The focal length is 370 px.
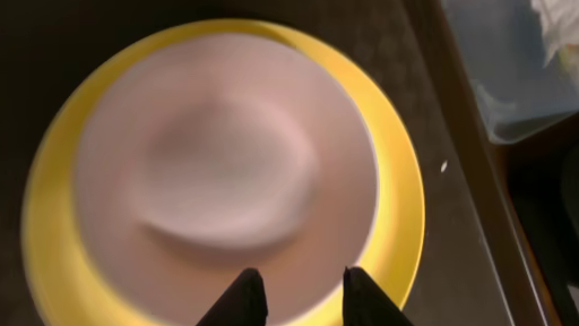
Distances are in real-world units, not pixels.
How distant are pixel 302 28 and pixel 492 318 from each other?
0.211 m

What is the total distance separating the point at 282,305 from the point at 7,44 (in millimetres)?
180

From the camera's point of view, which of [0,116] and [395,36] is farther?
[395,36]

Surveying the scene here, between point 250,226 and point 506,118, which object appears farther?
point 506,118

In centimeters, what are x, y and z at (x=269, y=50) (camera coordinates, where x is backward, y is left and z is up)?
(-18.0, 1.0, 5.5)

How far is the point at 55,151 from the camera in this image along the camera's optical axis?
0.169 metres

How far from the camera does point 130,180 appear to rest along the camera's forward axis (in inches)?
7.01

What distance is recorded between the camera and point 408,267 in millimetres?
194

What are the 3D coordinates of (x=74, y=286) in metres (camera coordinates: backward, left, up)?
(-0.166, 0.096, -0.055)

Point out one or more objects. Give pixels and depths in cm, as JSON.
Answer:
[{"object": "white bowl", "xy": [218, 180], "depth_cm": 19.2}, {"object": "dark brown serving tray", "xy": [37, 20], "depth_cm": 18.0}, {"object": "round yellow plate", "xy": [400, 219], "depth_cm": 20.0}]

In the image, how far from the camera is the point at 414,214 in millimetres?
198

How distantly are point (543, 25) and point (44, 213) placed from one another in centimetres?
30.0

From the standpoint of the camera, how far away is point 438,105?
23.0cm

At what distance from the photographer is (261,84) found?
0.620ft

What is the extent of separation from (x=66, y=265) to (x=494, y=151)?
0.814 feet

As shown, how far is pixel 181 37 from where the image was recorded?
0.180 meters

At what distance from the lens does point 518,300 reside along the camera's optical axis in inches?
8.90
